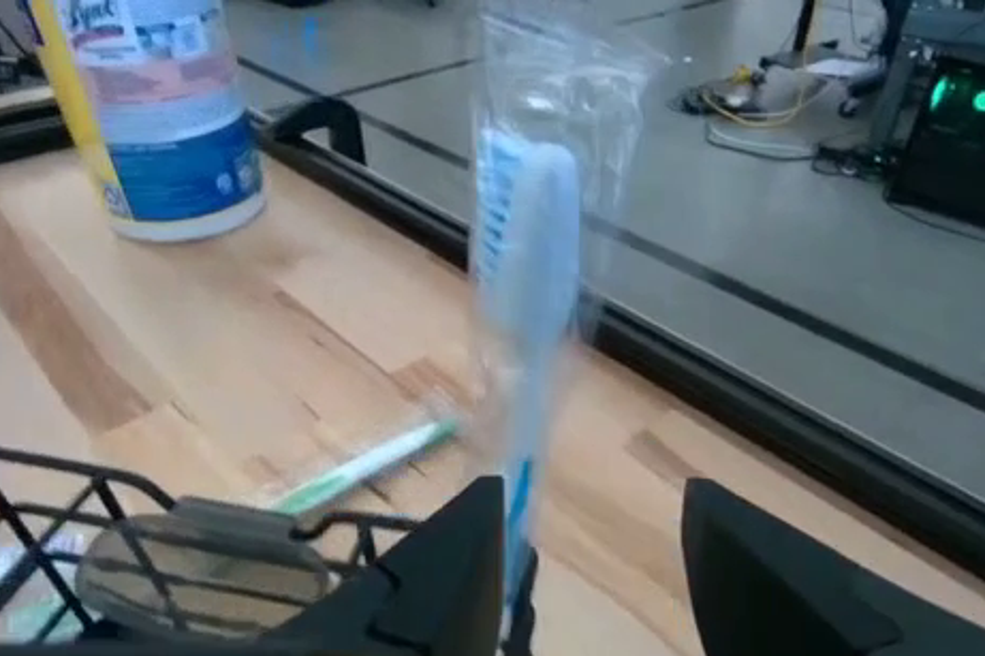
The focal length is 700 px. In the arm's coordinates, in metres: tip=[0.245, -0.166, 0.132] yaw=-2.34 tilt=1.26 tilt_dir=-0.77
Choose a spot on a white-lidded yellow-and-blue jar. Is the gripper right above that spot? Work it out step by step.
White-lidded yellow-and-blue jar: pixel (165, 118)
Spot straight below the gripper: below the picture
Offset right in the picture ~ -0.228 m
Offset up in the picture ~ 0.350 m
Picture right, in the arm's axes = (cos(yaw), sin(yaw)) = (cos(-2.34), sin(-2.34)) = (-0.696, -0.718)
Picture up, in the arm's axes = (-sin(yaw), cos(yaw)) = (0.718, -0.696)
Move = offset right * picture right + offset up * picture up = -0.228 * (-0.696, -0.718) + 0.350 * (0.718, -0.696) = (0.410, -0.080) m
Goal = tip + move = (0.245, -0.166) + (0.410, -0.080) = (0.655, -0.246) m
Distance to move = sqrt(0.410**2 + (-0.080)**2) = 0.418 m
Lined up (within 0.02 m)? 0.418 >= 0.02, so no
